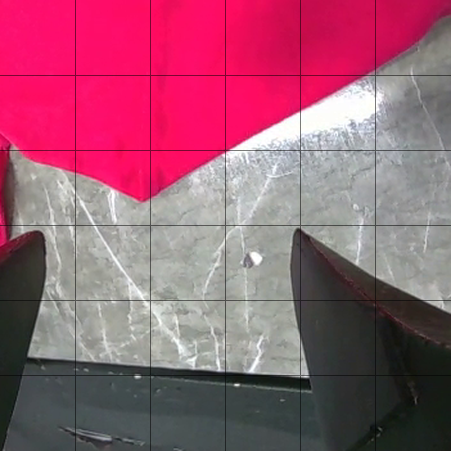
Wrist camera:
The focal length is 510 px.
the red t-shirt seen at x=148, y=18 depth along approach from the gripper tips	0.10 m
